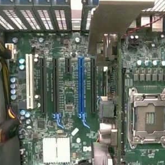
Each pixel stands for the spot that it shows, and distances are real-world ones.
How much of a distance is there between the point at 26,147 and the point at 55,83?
0.381 ft

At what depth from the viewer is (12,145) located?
30.5 cm

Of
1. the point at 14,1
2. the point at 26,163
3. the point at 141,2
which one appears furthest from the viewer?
the point at 26,163

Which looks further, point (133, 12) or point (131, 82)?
point (131, 82)

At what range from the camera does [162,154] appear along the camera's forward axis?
1.184ft

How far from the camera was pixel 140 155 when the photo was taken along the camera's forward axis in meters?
0.360

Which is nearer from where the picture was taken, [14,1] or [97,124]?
[14,1]

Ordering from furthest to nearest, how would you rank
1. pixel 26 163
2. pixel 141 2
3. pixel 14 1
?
pixel 26 163, pixel 14 1, pixel 141 2

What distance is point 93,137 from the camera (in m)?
0.359

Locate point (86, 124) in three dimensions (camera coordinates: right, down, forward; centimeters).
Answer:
(0.8, 7.0, 36.0)

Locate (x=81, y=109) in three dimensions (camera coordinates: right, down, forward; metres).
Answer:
(-0.002, 0.045, 0.356)

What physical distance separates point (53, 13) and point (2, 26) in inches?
3.84

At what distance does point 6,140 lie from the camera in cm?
28.9

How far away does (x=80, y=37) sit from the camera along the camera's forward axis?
0.367 metres

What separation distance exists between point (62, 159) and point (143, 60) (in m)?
0.212

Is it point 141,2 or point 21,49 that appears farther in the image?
point 21,49

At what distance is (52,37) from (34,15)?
7.9 centimetres

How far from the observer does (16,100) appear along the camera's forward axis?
358 millimetres

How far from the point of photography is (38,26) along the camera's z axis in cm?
33.8

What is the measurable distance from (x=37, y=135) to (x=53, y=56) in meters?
0.132

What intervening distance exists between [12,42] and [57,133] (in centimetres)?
16.4

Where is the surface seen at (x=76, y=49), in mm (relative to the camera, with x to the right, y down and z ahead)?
(-9, -54, 366)

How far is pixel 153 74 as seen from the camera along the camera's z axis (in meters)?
0.363
